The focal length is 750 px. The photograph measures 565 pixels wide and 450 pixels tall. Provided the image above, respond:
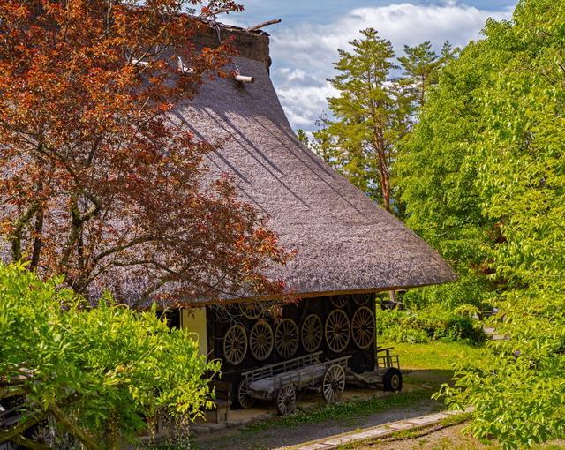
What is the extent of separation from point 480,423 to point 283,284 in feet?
10.1

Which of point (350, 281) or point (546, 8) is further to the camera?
point (546, 8)

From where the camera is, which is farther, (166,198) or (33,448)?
(166,198)

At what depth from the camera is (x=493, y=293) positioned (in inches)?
759

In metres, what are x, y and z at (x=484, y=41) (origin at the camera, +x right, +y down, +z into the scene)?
(5.88, -5.34, 21.88)

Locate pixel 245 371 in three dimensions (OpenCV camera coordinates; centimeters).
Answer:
(-74, 296, 1520)

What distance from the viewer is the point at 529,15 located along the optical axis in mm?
17922

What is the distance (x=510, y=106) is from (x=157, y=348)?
21.7ft

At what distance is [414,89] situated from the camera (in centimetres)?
4100

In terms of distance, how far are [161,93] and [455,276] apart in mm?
10564

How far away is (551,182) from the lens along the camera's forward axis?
8.55 meters

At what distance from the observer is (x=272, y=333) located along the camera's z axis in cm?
1589

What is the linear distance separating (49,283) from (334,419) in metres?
10.8

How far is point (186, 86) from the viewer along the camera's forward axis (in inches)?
370

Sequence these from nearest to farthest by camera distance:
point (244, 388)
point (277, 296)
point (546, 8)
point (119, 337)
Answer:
point (119, 337) → point (277, 296) → point (244, 388) → point (546, 8)

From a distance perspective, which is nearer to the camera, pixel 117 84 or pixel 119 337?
pixel 119 337

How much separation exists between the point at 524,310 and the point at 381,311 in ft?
64.2

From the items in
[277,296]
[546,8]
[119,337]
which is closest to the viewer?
[119,337]

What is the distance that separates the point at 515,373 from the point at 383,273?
24.5ft

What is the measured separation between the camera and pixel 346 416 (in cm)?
1451

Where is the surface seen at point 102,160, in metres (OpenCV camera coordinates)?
(-2.07, -0.75, 8.66)

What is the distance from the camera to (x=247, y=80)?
18.4 metres

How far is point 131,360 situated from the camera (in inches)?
169
